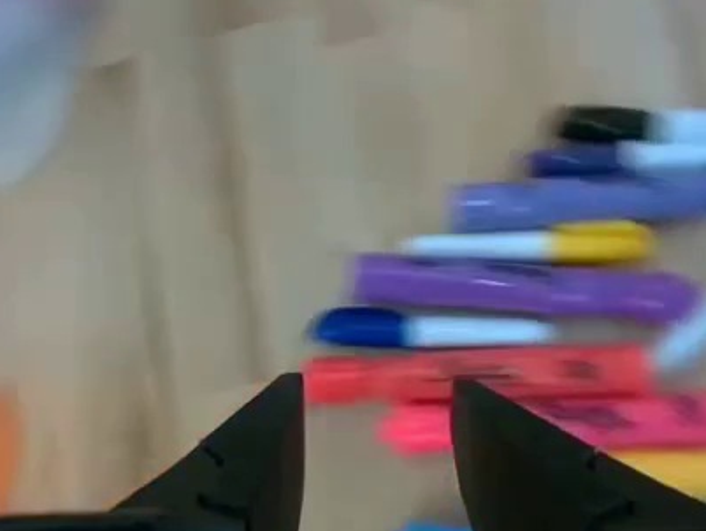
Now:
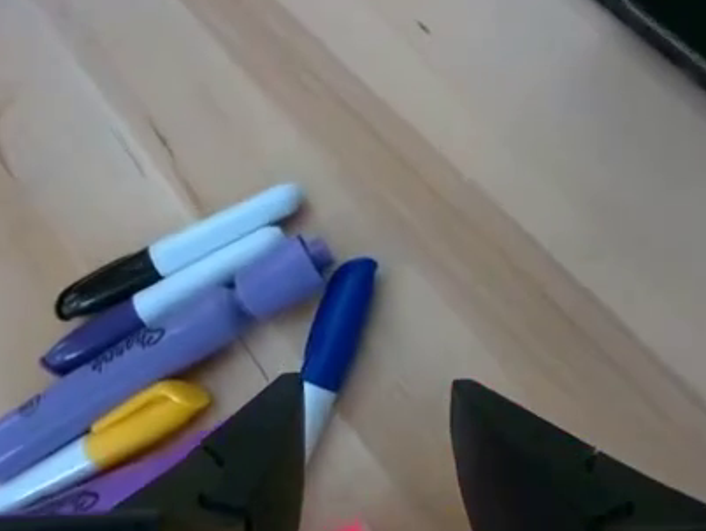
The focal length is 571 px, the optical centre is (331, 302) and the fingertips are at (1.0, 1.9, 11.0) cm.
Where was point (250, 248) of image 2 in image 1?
out of view
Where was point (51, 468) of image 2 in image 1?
[508, 241]
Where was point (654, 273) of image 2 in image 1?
out of view
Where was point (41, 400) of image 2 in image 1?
[529, 187]
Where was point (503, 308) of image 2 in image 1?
out of view
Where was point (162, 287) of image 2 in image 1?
[659, 150]
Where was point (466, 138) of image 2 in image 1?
out of view
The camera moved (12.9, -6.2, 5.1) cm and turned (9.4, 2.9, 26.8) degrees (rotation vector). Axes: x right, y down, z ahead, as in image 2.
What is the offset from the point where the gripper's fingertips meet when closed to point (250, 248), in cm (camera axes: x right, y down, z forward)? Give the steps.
In image 1: out of view, so can't triangulate
Depth by eye ≈ 16.4 cm
Right of the camera = (x - centre x) · depth / focal length = (250 - 331) · 16.4 / 571 = -2.3 cm
Down from the camera = (y - centre y) · depth / focal length = (248 - 302) · 16.4 / 571 = -1.6 cm
Offset = (right, down, depth) - fingertips = (-2.3, -1.6, 16.4) - (1.0, 1.9, 11.0) = (-3.3, -3.5, 5.4) cm
Between the fingers? no
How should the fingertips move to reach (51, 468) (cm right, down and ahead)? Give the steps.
In image 1: (508, 241)
Lens distortion: small
Corrected for the turn = (508, 241) rotated by (-9.4, -2.9, -26.8) degrees = (452, 267)
Parallax in x = 452 - 51 = 401 px
Pixels from centre = 452 - 331 = 121 px
Depth = (focal length · move right - pixels from centre · move ahead) / parallax = (571 · 12.9 - 121 · 5.1) / 401 = (7365.9 - 617.1) / 401 = 6748.8 / 401 = 16.8 cm
Right of the camera = (x - centre x) · depth / focal length = (51 - 331) · 16.8 / 571 = -8.2 cm
Down from the camera = (y - centre y) · depth / focal length = (468 - 302) · 16.8 / 571 = 4.9 cm
Offset = (right, down, depth) - fingertips = (-8.2, 4.9, 16.8) - (1.0, 1.9, 11.0) = (-9.2, 3.0, 5.8) cm
Between the fingers? no
